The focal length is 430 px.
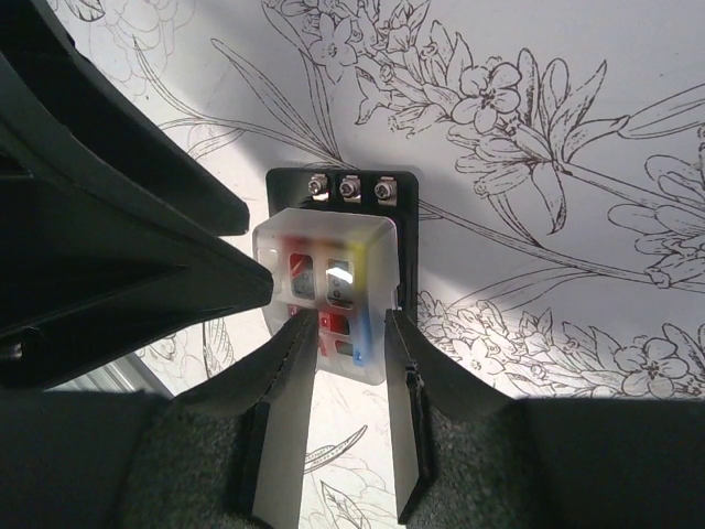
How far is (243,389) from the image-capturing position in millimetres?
79

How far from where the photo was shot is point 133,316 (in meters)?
0.130

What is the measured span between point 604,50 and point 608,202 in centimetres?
4.3

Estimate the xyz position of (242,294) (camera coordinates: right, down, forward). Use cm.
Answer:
(-3.8, 0.9, 14.5)

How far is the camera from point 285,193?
188 mm

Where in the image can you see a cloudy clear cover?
(331, 249)

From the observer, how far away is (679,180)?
0.119 metres

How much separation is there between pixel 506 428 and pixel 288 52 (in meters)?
0.171

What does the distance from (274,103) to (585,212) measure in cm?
12.7

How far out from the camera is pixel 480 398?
75 millimetres

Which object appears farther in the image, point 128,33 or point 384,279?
point 128,33

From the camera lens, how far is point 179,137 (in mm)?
219

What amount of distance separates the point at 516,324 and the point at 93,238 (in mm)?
136

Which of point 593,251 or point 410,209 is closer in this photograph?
point 593,251

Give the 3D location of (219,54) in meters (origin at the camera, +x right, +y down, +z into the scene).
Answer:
(-0.060, -0.094, 0.190)

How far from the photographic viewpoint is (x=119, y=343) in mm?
126

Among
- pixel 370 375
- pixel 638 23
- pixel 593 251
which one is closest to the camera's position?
pixel 638 23

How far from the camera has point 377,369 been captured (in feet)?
0.517
